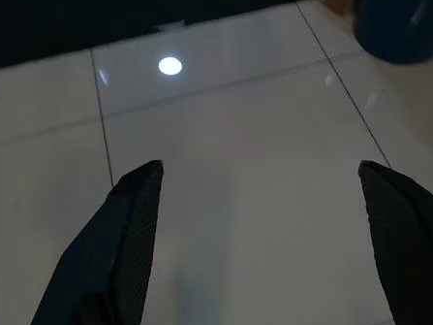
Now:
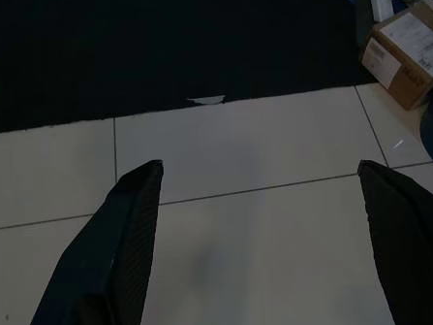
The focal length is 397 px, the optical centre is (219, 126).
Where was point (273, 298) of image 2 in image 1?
[240, 163]
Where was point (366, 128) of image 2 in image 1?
[307, 32]
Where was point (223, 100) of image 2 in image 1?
[184, 24]
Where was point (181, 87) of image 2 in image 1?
[147, 19]
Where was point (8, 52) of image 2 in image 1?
out of view
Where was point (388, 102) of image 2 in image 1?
[325, 11]
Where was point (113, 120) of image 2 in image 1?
[90, 50]
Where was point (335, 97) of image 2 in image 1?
[279, 12]
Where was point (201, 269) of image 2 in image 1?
[177, 150]
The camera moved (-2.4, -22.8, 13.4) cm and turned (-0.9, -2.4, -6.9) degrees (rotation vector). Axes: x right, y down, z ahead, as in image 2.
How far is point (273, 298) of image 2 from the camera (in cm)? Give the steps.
In image 1: (240, 163)
Lens distortion: small
With the camera's turn undone = (240, 163) rotated by (0.9, 2.4, 6.9) degrees = (252, 160)
Parallax in y = 160 - 298 = -138 px
Pixels from centre = 160 - 126 = 34 px
Depth = (focal length × move down - pixels from centre × move ahead) / parallax = (397 × (-22.8) - 34 × 13.4) / (-138) = (-9051.6 - 455.6) / (-138) = -9507.2 / (-138) = 68.9 cm
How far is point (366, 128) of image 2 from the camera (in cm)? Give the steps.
In image 1: (307, 32)
Lens distortion: small
With the camera's turn undone = (307, 32) rotated by (0.9, 2.4, 6.9) degrees = (336, 37)
Parallax in y = 37 - 128 = -91 px
Pixels from centre = 37 - 126 = -89 px
Depth = (focal length × move down - pixels from centre × move ahead) / parallax = (397 × (-22.8) - (-89) × 13.4) / (-91) = (-9051.6 - (-1192.6)) / (-91) = -7859 / (-91) = 86.4 cm
